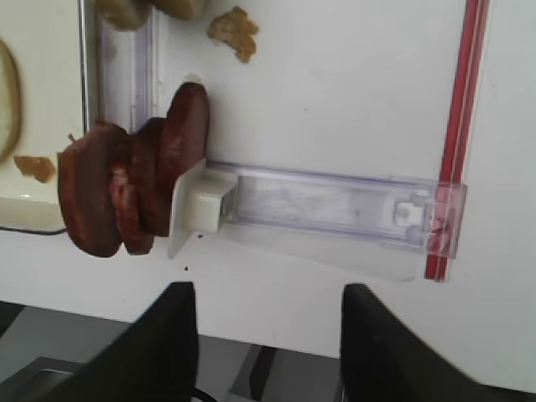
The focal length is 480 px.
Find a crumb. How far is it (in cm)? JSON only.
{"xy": [232, 30], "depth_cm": 24.1}
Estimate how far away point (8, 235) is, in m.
0.30
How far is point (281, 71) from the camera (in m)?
0.24
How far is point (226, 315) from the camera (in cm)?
28.2
